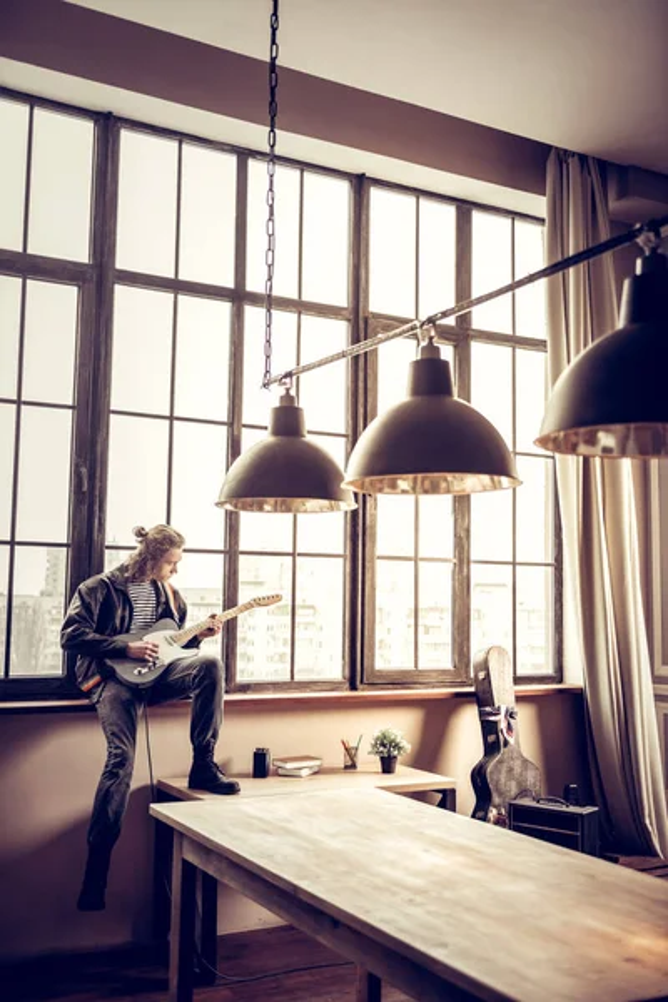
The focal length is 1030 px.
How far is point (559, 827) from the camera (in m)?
4.480
